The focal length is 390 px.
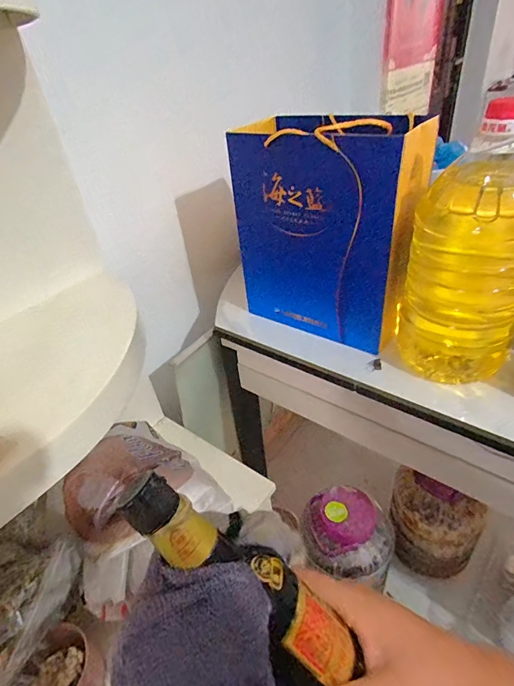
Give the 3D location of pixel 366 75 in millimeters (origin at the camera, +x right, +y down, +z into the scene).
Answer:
(317, -775, 1137)

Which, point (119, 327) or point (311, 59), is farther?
point (311, 59)

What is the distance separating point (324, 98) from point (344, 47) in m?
0.131

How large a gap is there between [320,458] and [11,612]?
38.08 inches

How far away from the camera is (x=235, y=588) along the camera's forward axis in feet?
0.699

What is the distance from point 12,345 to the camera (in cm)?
55.3

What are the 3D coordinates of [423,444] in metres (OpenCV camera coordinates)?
(0.261, 0.159, 0.616)

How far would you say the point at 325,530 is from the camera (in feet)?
2.726

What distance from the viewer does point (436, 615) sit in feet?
3.156

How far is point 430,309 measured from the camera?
0.608 metres

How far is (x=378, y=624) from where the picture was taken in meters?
0.261

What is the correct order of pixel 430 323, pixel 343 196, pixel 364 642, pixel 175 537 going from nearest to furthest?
pixel 175 537
pixel 364 642
pixel 343 196
pixel 430 323

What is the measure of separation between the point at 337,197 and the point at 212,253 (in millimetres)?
387

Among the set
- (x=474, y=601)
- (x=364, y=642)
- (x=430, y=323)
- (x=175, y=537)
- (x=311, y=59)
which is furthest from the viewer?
(x=311, y=59)

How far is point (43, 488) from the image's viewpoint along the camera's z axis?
39.5 cm

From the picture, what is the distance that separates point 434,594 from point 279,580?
98.7 centimetres

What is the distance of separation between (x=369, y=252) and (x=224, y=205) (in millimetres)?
367

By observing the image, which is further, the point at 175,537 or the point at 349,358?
the point at 349,358

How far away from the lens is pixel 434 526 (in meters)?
0.884

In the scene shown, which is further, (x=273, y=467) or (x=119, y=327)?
(x=273, y=467)

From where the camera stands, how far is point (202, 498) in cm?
54.9

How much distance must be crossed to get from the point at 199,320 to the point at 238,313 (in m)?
0.177

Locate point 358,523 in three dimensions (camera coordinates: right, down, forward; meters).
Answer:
(0.213, 0.379, 0.824)
